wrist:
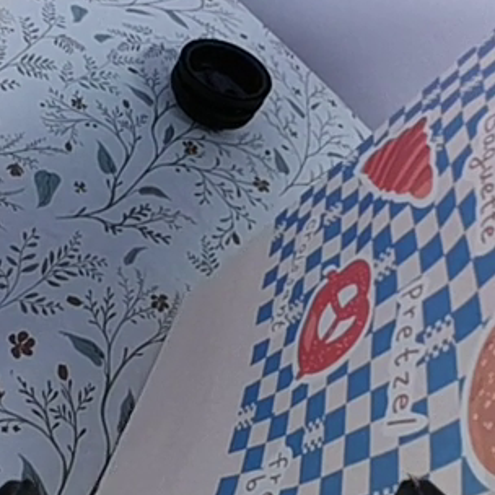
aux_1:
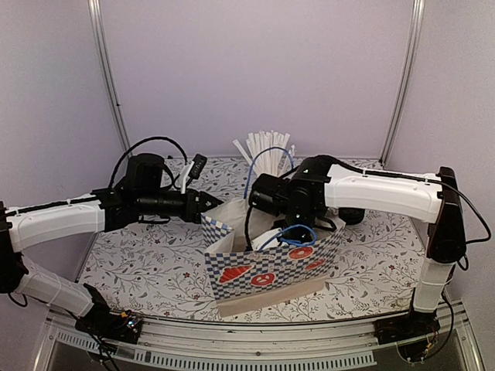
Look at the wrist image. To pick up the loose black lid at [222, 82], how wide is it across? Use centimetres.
about 8.8 centimeters
